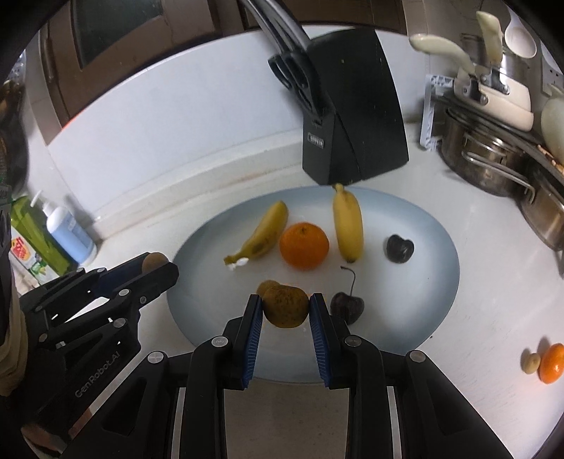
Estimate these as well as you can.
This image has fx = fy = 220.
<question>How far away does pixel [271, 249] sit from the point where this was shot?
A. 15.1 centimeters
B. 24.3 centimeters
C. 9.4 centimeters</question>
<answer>B</answer>
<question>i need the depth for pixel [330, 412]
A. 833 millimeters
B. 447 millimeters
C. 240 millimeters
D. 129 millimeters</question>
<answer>D</answer>
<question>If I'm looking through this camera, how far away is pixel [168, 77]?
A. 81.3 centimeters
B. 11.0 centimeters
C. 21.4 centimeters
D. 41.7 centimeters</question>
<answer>C</answer>
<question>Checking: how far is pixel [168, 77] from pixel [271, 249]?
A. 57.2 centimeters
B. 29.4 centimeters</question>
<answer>B</answer>
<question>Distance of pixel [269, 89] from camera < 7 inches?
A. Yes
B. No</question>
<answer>B</answer>
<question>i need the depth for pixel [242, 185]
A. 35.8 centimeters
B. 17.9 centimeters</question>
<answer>A</answer>
